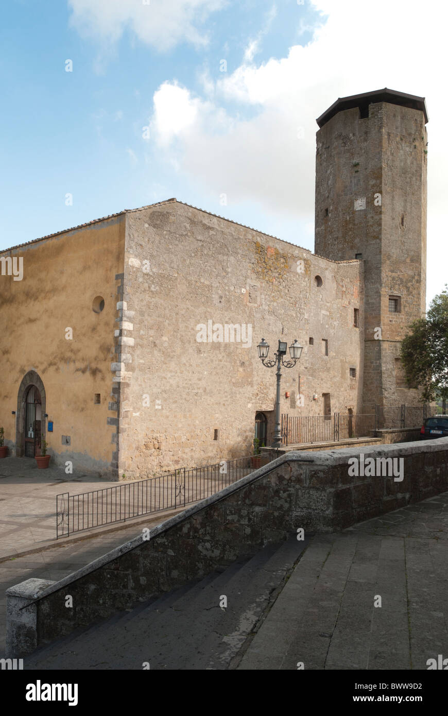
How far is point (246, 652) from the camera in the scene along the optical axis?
3.17m

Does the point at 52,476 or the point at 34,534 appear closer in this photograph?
the point at 34,534

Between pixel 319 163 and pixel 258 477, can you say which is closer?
pixel 258 477

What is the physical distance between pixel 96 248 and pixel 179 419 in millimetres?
5983

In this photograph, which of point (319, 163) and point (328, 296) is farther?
point (319, 163)

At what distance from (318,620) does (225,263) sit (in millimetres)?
14496

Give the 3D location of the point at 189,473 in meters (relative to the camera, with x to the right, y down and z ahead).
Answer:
(-1.09, 3.62, 14.88)

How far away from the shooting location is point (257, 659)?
3.05 metres

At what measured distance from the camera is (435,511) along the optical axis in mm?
5902

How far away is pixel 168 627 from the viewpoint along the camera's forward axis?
427cm

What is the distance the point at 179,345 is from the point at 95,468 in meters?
4.57

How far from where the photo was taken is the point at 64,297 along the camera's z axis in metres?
15.8

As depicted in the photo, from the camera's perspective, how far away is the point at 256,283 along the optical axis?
59.6ft

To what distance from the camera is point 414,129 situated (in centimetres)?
2452

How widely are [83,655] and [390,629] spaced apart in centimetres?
278

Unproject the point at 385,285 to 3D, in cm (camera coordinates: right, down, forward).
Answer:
(816, -366, 2392)

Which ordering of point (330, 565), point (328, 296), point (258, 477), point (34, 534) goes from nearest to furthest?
point (330, 565)
point (258, 477)
point (34, 534)
point (328, 296)

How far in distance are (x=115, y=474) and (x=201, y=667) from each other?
1061cm

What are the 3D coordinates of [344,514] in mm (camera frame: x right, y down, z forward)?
(1322, 1717, 5180)

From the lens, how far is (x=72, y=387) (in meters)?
15.1

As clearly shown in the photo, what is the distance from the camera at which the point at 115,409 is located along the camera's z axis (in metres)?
13.6

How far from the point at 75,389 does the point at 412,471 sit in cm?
1130

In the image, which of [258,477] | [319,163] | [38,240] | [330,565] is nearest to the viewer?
[330,565]
